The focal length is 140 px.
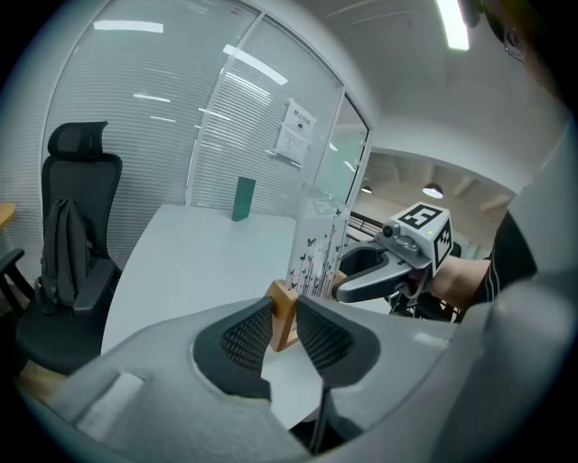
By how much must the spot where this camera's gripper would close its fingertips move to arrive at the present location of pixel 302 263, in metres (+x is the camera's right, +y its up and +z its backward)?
(0.006, 0.024, -0.004)

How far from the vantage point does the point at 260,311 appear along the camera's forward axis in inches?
3.66

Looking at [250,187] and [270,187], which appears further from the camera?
[270,187]

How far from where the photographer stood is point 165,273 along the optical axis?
0.869ft

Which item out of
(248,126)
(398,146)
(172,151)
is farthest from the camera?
(398,146)

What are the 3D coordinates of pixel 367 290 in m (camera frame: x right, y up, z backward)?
(0.089, -0.068, -0.131)

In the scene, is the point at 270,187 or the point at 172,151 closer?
the point at 172,151

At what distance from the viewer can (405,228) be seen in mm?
161

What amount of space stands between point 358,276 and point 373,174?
20.568ft

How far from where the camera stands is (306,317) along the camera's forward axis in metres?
0.095

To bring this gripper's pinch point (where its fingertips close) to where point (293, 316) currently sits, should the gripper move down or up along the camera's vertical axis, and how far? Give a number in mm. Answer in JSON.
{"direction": "down", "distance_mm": 24}

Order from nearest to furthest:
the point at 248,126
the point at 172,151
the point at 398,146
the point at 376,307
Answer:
the point at 376,307, the point at 172,151, the point at 248,126, the point at 398,146

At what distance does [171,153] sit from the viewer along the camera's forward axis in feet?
1.930

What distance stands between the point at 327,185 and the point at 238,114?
117.4 centimetres

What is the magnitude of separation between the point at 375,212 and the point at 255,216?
560.5cm

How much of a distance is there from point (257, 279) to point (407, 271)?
1.155ft

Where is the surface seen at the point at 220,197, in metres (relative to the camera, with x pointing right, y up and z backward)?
(-0.451, 0.221, -0.872)

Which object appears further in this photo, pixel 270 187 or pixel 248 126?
pixel 270 187

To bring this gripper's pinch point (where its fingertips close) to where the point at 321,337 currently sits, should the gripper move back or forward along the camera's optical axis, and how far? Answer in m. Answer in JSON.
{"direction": "back", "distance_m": 0.034}

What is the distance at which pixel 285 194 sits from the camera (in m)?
1.206

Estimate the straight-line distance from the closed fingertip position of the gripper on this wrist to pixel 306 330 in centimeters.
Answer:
3.2

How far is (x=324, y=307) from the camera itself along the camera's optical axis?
0.090 metres

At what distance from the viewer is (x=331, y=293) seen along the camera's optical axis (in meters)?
0.143

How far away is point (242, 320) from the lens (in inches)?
2.94

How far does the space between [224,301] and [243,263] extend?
0.166 metres

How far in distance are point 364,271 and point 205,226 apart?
2.111 feet

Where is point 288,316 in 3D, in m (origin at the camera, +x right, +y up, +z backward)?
(0.002, -0.075, -0.107)
